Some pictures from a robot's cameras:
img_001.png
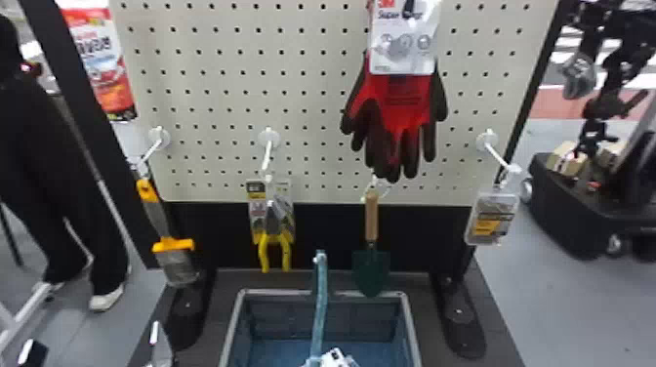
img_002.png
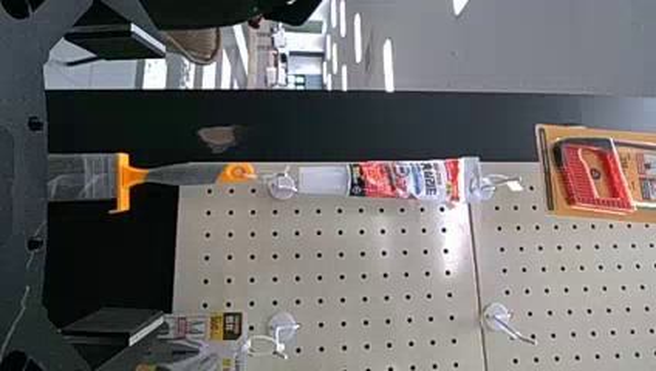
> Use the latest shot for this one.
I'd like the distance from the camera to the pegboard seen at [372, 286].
Approx. 44.0 centimeters.
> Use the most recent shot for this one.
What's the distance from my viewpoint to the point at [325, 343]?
Approx. 42.0 centimeters.
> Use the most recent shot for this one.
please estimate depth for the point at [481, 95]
Approx. 55.5 centimeters.
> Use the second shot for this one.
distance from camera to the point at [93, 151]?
Approx. 47.0 centimeters.
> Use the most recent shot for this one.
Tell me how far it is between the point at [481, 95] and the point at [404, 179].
Approx. 28.8 centimeters.
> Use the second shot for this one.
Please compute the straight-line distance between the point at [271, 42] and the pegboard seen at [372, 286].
Approx. 279.0 centimeters.
